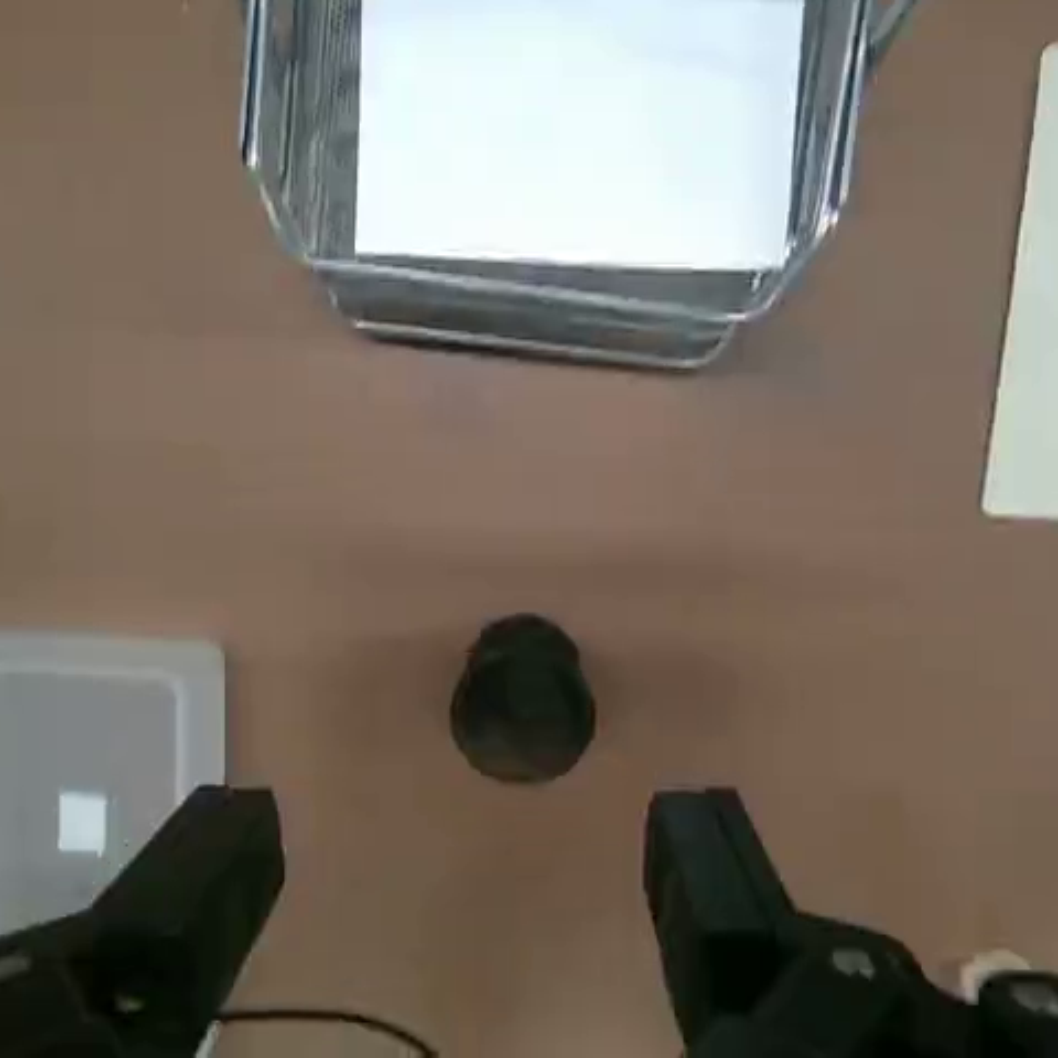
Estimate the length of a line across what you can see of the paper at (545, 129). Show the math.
Real size ≈ 20.9 cm
Edge pixels: (360, 124), (792, 136)
Apparent size = sqrt((792 - 360)^2 + (136 - 124)^2) = 432 px
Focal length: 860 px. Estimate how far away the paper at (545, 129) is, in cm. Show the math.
Depth = focal length * real size / apparent size = 860 * 20.9 / 432 = 41.6 cm
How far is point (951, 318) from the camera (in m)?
0.58
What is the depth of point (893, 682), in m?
0.62
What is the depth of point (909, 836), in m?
0.64
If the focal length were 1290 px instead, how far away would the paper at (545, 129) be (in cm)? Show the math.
Depth = focal length * real size / apparent size = 1290 * 20.9 / 432 = 62.4 cm
